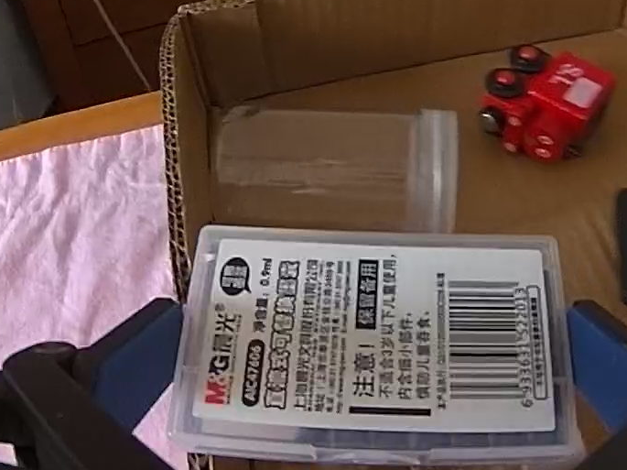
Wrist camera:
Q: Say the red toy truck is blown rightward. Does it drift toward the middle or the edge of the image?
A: The edge
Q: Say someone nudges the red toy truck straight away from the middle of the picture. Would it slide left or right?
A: Right
